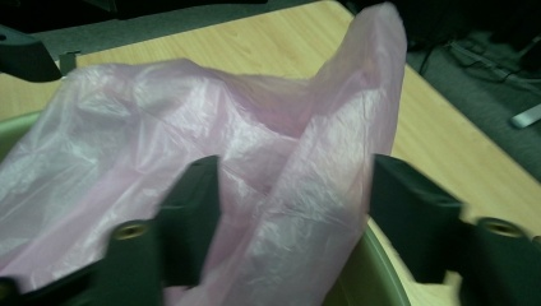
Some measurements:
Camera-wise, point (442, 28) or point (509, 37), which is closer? Point (442, 28)
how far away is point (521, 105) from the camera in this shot Around 1.5 m
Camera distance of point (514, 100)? Around 1.5 m
